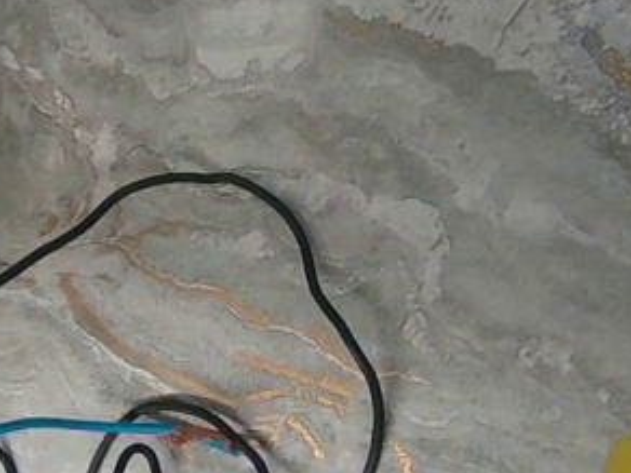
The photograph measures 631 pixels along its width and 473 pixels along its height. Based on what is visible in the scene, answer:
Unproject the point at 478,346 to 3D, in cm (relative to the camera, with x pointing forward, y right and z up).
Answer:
(14.1, 2.5, -1.7)

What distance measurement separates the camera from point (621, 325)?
0.135m

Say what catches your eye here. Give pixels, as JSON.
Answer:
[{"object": "black cable", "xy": [344, 333]}, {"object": "blue cable", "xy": [46, 426]}]

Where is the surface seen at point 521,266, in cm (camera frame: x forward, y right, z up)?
(13.9, 3.1, -0.4)

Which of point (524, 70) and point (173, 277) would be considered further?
point (173, 277)

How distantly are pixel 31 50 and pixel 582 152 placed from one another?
106 mm

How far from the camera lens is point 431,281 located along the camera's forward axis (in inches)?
5.63

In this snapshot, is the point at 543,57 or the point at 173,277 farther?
the point at 173,277

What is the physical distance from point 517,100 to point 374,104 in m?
0.023

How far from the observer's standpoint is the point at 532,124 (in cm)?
13.7

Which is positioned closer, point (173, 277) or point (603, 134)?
point (603, 134)

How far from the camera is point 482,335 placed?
141mm

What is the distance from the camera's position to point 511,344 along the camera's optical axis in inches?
5.50

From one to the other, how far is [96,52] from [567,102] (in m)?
0.087

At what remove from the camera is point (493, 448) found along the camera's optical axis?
0.463 ft

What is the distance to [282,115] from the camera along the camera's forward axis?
0.492 ft

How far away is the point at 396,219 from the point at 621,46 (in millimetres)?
43

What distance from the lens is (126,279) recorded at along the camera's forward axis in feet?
0.528
